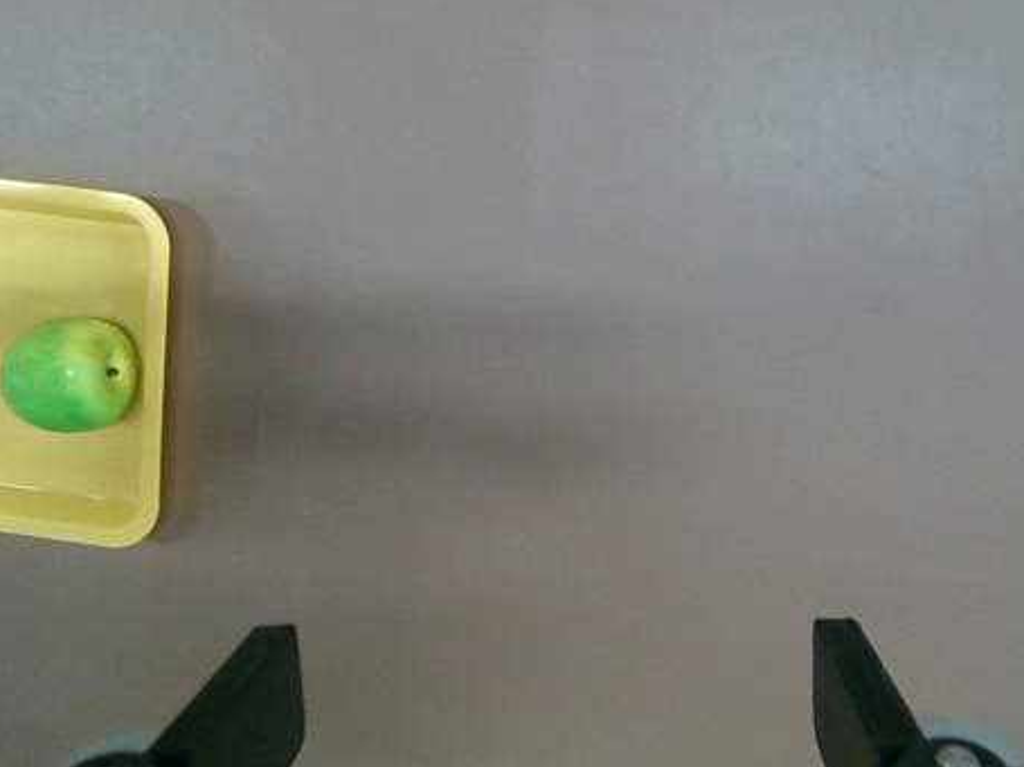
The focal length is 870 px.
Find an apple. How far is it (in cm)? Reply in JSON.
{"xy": [68, 376], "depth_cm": 58.5}
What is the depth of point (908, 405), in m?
0.617
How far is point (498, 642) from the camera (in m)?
0.668
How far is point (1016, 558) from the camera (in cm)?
62.6
